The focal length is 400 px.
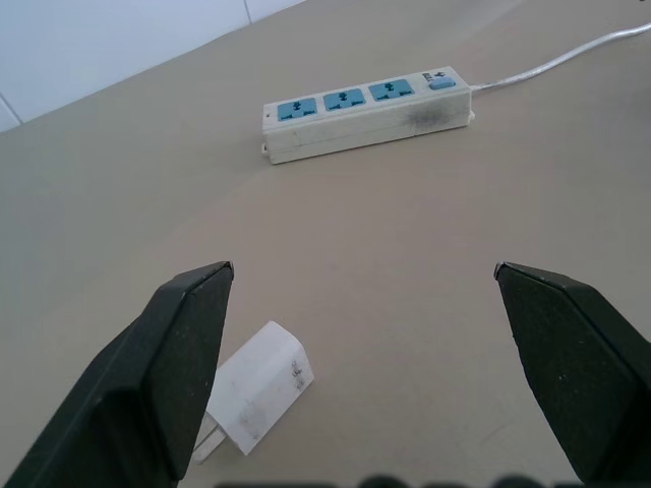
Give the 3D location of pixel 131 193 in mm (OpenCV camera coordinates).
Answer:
(-167, -45, 347)

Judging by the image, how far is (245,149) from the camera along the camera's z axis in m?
0.37

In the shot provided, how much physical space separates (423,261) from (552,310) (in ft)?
0.53

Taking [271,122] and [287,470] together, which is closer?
[287,470]

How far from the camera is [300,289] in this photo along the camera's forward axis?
0.784 feet

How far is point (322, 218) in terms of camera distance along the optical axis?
0.929ft

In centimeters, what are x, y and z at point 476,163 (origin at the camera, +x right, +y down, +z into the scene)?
(11.2, -6.1, 29.8)

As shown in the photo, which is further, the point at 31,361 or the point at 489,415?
the point at 31,361

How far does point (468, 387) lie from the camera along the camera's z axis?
180 millimetres

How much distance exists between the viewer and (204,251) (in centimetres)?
27.7

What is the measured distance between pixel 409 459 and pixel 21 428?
0.19 m

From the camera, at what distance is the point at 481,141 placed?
0.32 m

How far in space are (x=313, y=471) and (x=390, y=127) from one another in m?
0.26

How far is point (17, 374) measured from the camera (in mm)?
227

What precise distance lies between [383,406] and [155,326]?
0.14 metres

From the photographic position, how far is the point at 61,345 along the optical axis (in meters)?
0.24

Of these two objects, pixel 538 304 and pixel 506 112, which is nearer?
pixel 538 304

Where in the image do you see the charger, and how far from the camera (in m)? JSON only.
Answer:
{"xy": [260, 389], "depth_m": 0.163}
